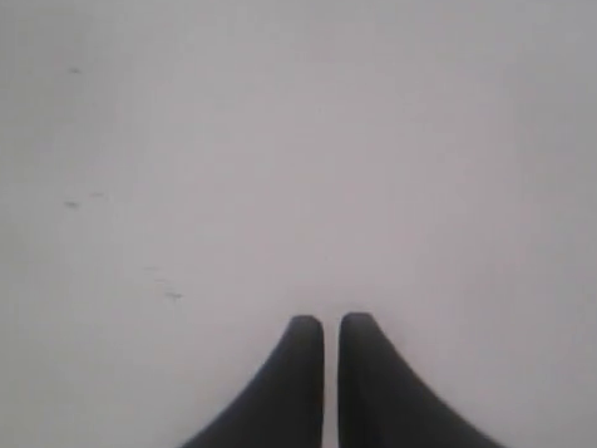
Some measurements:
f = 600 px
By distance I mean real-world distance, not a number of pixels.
**How distant is the point at (248, 5) from the point at (311, 109)? No need to be exact.**
2 in.

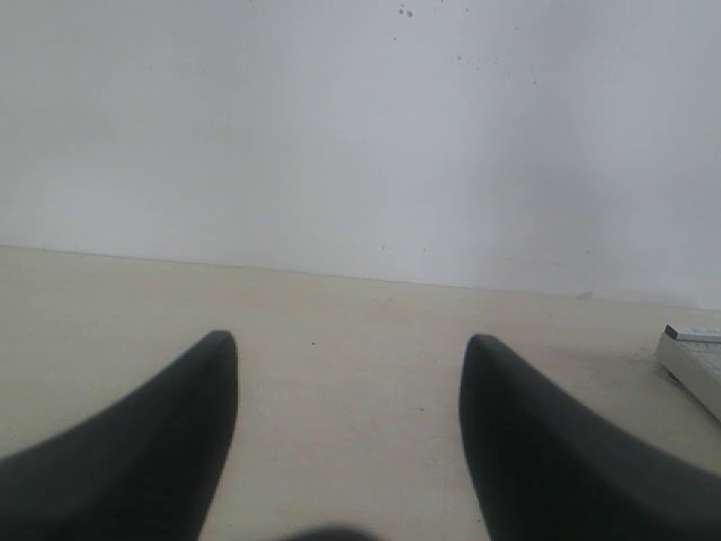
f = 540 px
**How distant is the point at (261, 433) from the point at (604, 115)? No need to be exact.**
20 in.

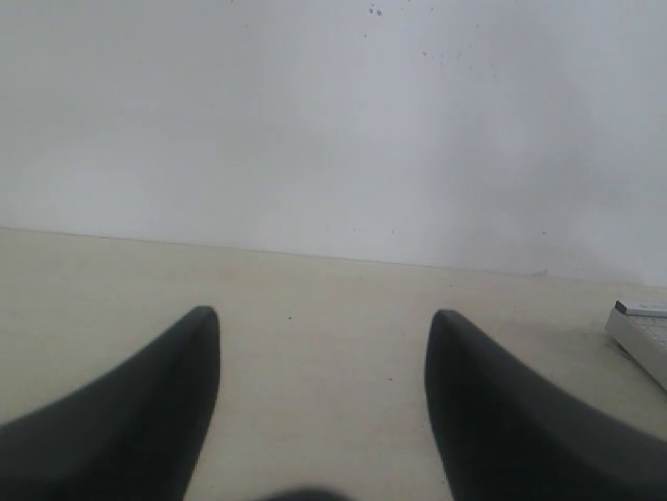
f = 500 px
**How distant is the point at (649, 387) from the point at (558, 232)? No need to be exact.**
10 in.

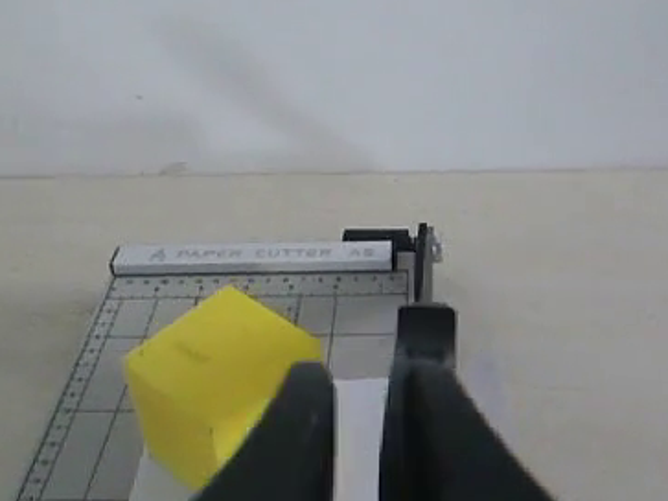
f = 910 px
**How distant is the point at (637, 50) from the point at (208, 35)? No need to be exact.**
11 in.

